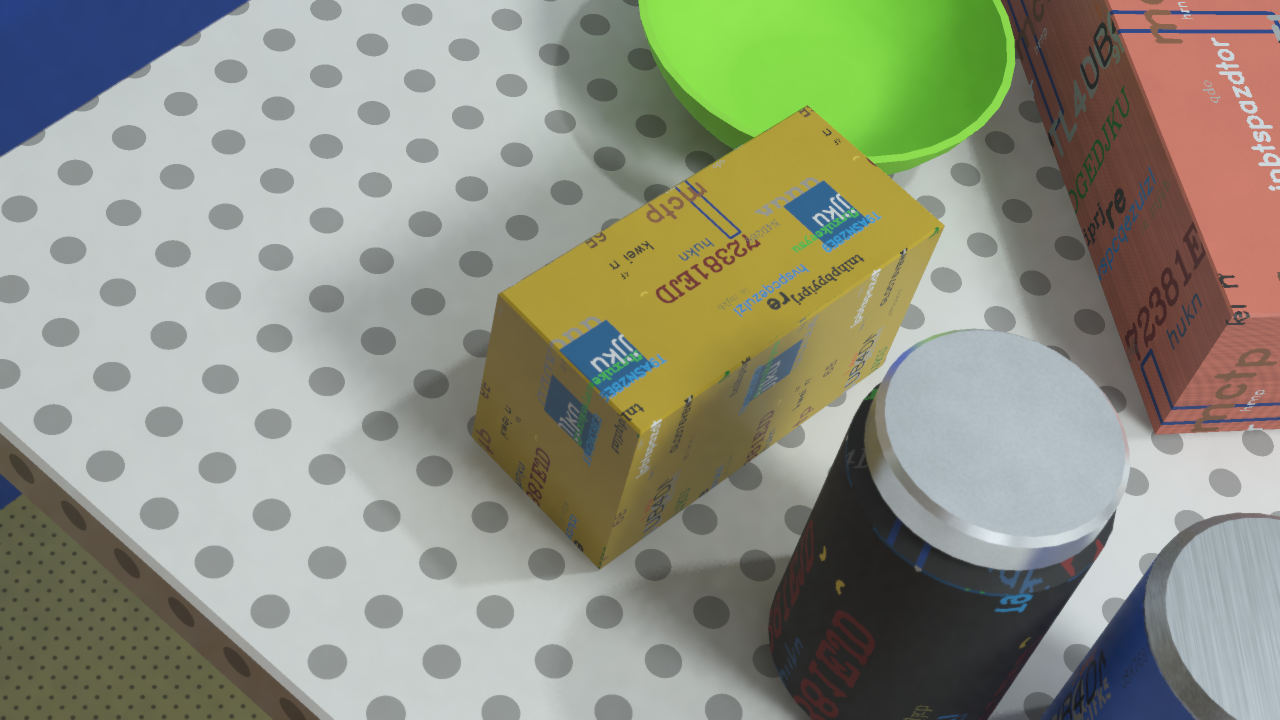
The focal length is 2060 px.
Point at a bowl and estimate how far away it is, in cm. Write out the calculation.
Position in the image: (838, 68)
Edge pixels: (670, 87), (1009, 87)
Apparent span = 1009 − 670 = 339 px
Actual span ≈ 12.1 cm
Distance from the camera = focal length × actual span / apparent span = 2060 × 12.1 / 339 = 73.5 cm
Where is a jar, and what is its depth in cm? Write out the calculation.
Position in the image: (948, 531)
Edge pixels: (823, 486), (1071, 595)
Apparent span = √((1071 − 823)² + (595 − 486)²) = 271 px
Actual span ≈ 7.1 cm
Distance from the camera = focal length × actual span / apparent span = 2060 × 7.1 / 271 = 54.0 cm
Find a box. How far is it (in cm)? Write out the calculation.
Position in the image: (698, 331)
Edge pixels: (500, 466), (894, 181)
Apparent span = √((894 − 500)² + (466 − 181)²) = 486 px
Actual span ≈ 15.0 cm
Distance from the camera = focal length × actual span / apparent span = 2060 × 15.0 / 486 = 63.6 cm
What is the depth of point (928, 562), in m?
0.52
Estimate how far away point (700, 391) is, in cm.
57.7
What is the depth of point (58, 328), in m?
0.64
